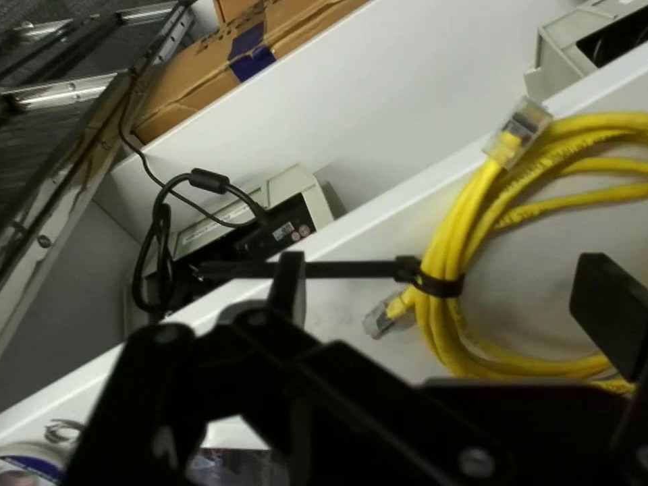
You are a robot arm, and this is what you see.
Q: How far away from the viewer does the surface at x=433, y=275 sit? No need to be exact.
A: 21 centimetres
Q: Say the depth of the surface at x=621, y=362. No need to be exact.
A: 13 centimetres
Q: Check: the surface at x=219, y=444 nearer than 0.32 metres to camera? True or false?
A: true
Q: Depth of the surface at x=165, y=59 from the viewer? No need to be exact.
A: 85 centimetres
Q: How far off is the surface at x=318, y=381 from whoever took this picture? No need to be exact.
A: 9 centimetres
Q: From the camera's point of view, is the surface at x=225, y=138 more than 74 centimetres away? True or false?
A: false
